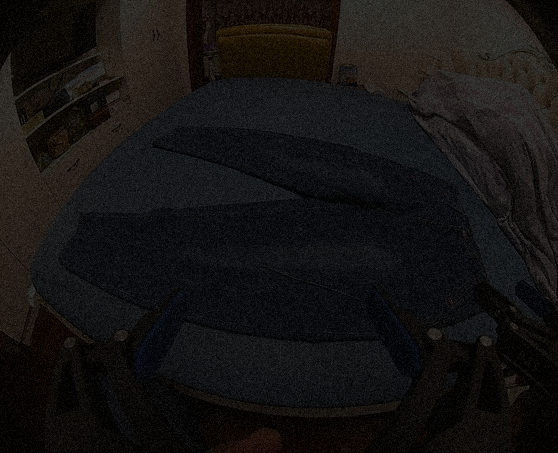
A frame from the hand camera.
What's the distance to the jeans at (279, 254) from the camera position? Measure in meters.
0.342 m
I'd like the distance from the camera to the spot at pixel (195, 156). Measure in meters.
0.528 m
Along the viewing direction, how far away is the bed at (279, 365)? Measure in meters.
0.237 m
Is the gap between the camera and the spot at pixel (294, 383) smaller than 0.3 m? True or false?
true
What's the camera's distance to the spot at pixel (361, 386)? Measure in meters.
0.218 m
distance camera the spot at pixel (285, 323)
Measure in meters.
0.269 m
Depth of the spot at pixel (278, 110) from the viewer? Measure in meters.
0.789 m
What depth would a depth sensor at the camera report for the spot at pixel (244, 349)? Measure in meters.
0.248 m
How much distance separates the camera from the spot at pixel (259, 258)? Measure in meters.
0.335 m
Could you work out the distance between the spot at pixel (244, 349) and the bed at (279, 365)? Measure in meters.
0.050 m
